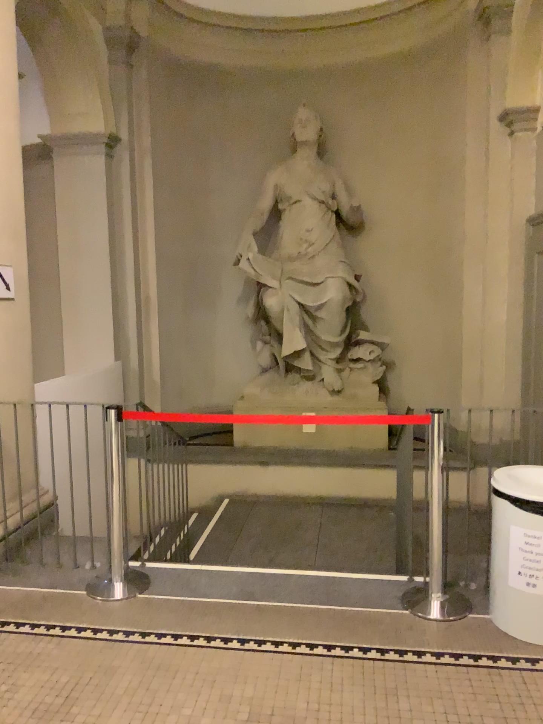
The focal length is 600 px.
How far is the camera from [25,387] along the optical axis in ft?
13.3

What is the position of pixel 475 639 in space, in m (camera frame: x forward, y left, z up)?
(2.75, -0.94, -1.31)

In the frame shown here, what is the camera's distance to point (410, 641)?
2.73 meters

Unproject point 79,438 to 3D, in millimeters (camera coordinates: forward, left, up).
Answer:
(3545, 1130, -498)

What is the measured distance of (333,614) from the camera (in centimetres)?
301

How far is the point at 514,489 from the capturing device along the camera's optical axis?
274cm

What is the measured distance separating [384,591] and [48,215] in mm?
3437

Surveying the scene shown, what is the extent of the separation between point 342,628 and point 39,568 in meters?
1.79

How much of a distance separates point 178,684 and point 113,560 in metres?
1.05

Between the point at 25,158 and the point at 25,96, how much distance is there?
18.0 inches

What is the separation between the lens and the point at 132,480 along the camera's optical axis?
3641 millimetres

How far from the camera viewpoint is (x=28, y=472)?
3.95m

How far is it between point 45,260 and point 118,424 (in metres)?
1.69

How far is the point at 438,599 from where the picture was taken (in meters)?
3.05

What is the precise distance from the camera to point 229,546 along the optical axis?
193 inches

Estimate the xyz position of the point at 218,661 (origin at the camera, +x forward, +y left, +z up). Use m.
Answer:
(2.61, 0.23, -1.34)

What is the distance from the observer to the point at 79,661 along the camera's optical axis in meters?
2.64
